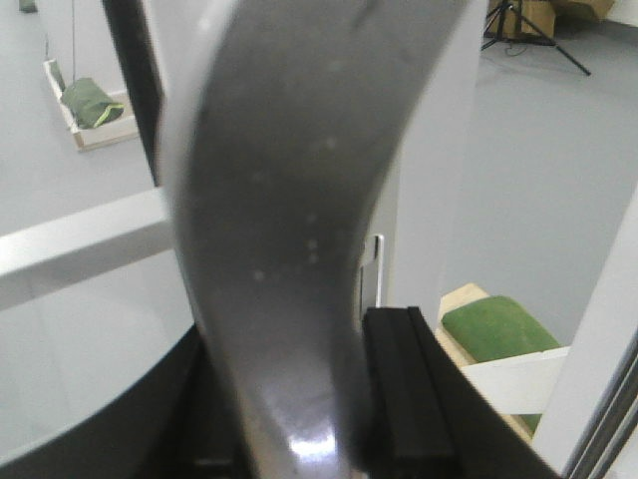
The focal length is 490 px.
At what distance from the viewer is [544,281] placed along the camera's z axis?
141.4 centimetres

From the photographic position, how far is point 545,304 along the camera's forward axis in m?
1.338

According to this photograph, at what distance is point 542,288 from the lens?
1389 millimetres

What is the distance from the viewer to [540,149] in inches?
77.67

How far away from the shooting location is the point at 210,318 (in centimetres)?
7.4

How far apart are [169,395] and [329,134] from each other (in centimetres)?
4.9

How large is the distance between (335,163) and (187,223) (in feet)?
0.070

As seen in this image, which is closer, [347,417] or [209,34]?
[209,34]

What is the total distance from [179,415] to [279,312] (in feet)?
0.075

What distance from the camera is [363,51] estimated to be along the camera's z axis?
0.202 feet

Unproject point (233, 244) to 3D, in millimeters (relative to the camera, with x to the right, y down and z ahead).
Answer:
(-10, 4, 68)

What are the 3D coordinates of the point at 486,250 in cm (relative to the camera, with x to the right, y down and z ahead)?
(55.5, 10.3, 152.1)

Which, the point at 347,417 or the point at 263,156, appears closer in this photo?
the point at 263,156

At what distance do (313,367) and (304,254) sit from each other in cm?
2.3

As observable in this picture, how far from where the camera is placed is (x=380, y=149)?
0.224 ft

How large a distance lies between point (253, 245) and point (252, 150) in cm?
1.4

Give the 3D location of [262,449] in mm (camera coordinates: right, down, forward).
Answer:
(-7, 39, 83)

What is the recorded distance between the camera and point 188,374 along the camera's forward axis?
0.086m

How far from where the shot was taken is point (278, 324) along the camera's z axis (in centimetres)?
7.6

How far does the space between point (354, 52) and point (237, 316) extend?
41mm

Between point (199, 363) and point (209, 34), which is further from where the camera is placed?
point (199, 363)
